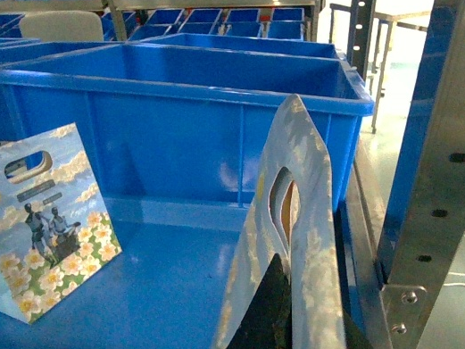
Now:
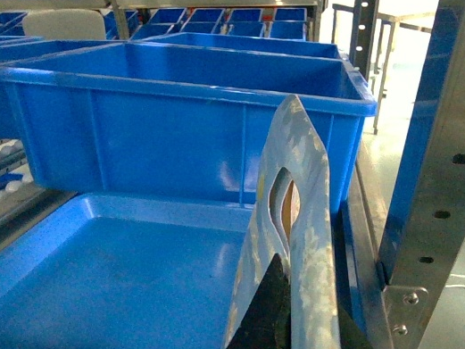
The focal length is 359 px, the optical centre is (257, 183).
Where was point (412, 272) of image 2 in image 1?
[411, 271]
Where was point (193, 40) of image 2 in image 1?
[190, 41]
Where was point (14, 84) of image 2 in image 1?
[11, 86]
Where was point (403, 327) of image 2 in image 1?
[402, 326]
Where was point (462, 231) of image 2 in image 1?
[460, 229]
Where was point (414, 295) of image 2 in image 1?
[413, 294]
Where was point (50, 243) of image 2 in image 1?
hidden
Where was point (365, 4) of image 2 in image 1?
[362, 4]
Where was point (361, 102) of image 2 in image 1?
[359, 101]
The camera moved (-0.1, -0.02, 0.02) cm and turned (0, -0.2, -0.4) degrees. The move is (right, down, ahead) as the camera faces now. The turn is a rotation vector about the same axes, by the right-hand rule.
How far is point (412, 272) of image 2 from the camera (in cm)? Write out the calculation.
Same point in image 1: (411, 271)
Lens distortion: small
Without the rotation = (411, 271) rotated by (0, 0.2, 0.4) degrees = (412, 272)
Shift in x = 412 - 412 = 0 px, too small to triangulate
Estimated depth ≈ 31.2 cm
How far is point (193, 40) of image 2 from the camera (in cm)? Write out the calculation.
Same point in image 1: (190, 41)
Lens distortion: small
Without the rotation = (190, 41) rotated by (0, 0.2, 0.4) degrees = (192, 41)
Shift in x = 192 - 193 = -1 px, too small to triangulate
Estimated depth ≈ 97.4 cm
